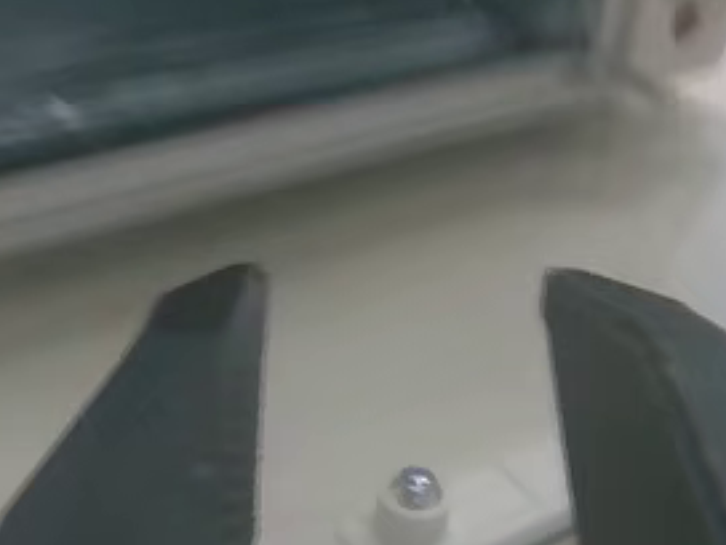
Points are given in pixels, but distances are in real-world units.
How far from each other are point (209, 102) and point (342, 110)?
39mm

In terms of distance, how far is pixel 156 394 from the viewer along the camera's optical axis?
75 millimetres

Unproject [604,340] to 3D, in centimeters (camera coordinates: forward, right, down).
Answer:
(8.3, 1.9, 0.5)

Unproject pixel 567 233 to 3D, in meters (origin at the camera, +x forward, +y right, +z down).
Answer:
(0.322, 0.062, -0.012)

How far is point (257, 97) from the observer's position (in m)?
0.30

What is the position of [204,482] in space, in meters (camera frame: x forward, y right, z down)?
(0.067, -0.010, 0.013)

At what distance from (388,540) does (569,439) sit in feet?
0.36

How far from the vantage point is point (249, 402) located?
0.08m

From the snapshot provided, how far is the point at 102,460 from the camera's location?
0.07 m

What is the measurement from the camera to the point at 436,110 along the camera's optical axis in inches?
12.47

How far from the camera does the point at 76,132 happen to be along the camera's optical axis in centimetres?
27.0

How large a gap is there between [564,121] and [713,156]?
2.10 inches

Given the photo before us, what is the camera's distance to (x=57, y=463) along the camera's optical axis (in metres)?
0.07

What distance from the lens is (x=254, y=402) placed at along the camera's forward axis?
8.2cm

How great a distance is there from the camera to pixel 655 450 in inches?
2.83
